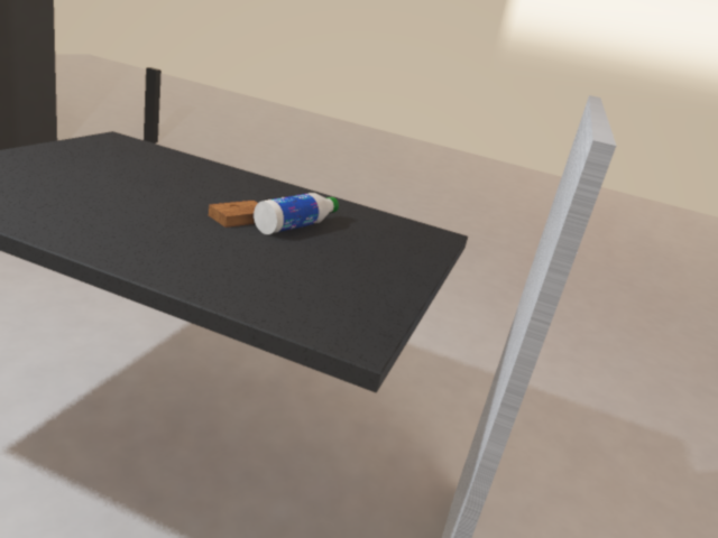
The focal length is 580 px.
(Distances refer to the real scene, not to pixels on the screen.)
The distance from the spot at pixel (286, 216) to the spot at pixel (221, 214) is 11.2cm.
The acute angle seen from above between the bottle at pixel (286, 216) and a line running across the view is 50°.
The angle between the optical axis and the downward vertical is 66°.
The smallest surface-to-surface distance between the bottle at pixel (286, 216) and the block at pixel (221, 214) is 0.8cm.
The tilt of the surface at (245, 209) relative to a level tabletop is 1°.
